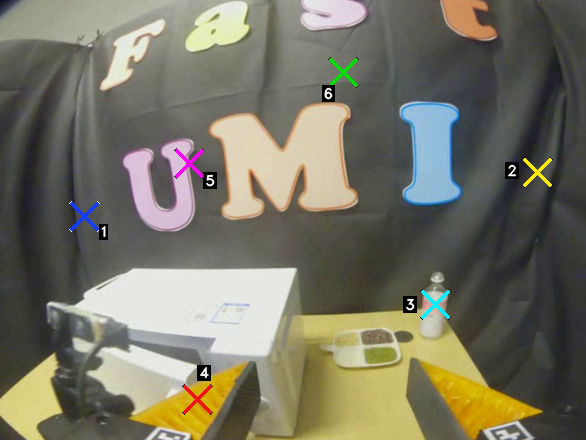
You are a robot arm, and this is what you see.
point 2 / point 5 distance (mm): 961
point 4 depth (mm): 98
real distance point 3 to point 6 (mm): 668
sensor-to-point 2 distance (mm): 559
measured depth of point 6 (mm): 626
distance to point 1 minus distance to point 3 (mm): 288
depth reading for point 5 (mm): 747
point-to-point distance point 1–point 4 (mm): 1043
